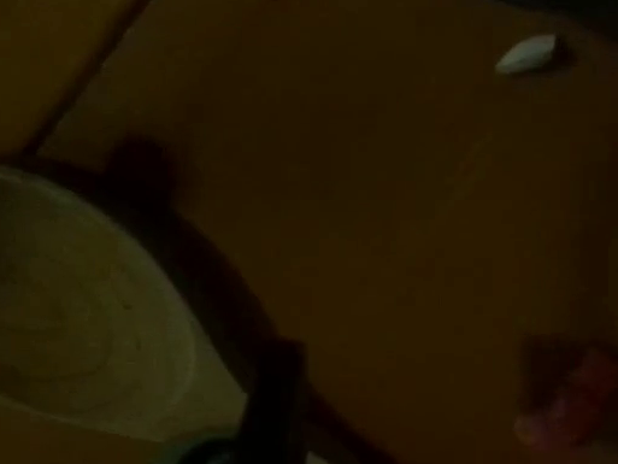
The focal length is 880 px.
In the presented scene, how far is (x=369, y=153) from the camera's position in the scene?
189 millimetres

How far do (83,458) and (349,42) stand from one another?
12.3 centimetres

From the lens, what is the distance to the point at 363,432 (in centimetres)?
21.8

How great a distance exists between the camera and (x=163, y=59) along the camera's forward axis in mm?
184

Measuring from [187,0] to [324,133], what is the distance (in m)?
0.04

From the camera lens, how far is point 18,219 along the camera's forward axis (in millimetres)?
191

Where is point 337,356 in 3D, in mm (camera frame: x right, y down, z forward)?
(7, 30, 210)

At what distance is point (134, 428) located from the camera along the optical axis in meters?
0.20

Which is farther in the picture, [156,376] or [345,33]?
[156,376]

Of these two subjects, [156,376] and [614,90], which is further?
[156,376]

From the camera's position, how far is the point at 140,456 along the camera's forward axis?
0.22 m

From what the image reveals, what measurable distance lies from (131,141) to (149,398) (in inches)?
2.27

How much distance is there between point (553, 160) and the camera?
0.19 m

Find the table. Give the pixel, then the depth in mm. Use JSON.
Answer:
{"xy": [341, 139], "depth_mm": 188}

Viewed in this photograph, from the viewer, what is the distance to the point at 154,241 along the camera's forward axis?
7.63 inches

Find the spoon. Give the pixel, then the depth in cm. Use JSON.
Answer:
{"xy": [40, 301], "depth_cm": 20.1}

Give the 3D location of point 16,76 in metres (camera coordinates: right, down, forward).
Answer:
(-0.059, -0.032, 0.188)

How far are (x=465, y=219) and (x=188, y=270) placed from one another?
6.3cm

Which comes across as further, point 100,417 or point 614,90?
point 100,417
